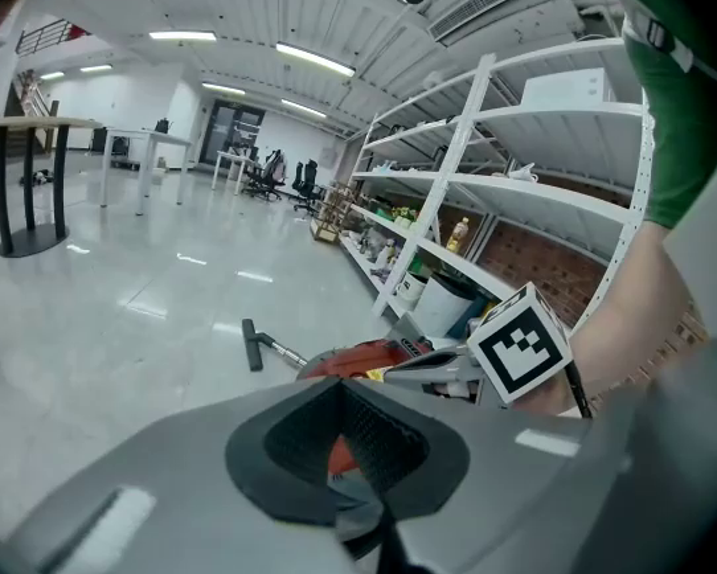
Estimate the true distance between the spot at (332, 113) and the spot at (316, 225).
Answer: About 12.7 feet.
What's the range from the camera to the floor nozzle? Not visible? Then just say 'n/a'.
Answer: About 2.3 feet.
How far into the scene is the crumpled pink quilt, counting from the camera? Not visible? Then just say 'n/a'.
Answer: n/a
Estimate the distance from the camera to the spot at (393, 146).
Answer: About 6.6 feet.
